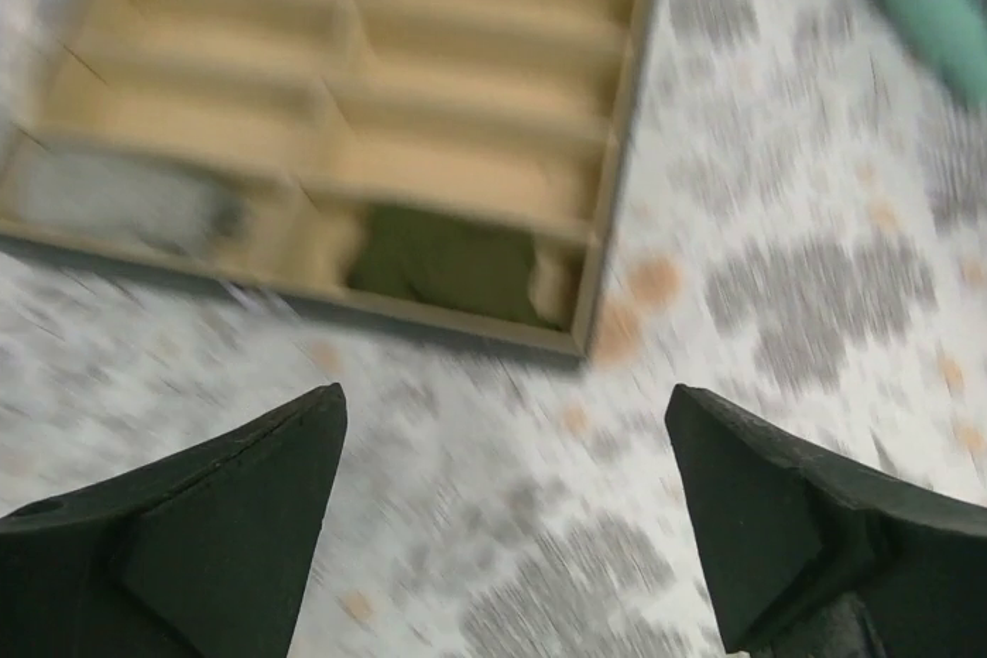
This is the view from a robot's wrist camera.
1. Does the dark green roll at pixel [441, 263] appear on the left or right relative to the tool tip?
Easy: left.
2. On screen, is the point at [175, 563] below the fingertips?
Yes.
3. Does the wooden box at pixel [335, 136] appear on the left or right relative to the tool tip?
Easy: left.
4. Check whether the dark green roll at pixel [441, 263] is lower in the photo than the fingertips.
No.
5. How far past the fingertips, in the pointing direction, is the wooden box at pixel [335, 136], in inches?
That'd be 9.2 in.
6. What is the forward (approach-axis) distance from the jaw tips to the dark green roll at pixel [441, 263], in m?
Approx. 0.129 m.
